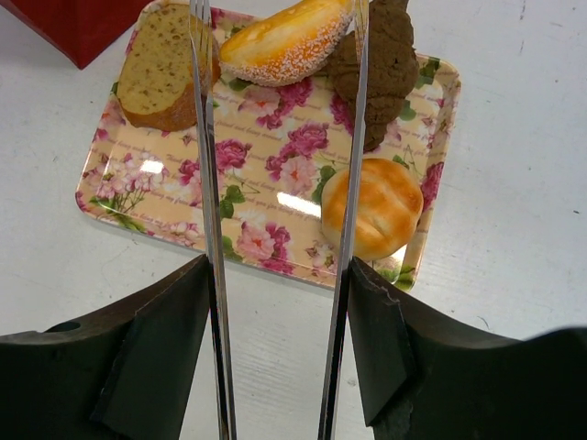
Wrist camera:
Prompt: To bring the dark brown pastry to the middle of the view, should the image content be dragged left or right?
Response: left

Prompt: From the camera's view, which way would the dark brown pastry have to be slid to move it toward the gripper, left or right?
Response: left

